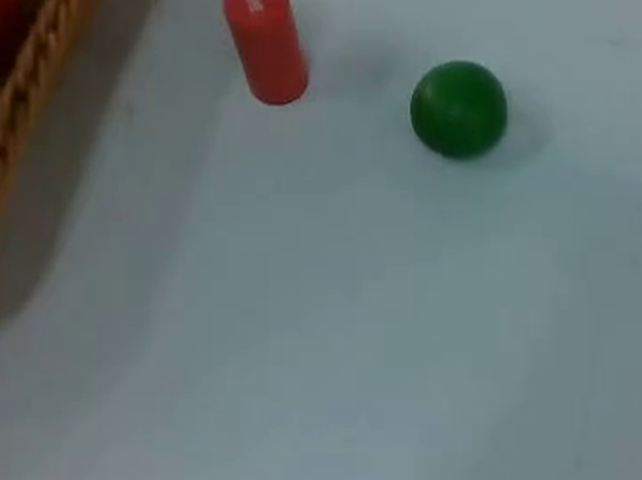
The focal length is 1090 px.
In standard pixel coordinates, does the cylinder @ 265,38 have a smaller x-coordinate than the ball?

yes

If the ball were turned to face the cylinder @ 265,38, would it be facing to the right or left in the photo?

left

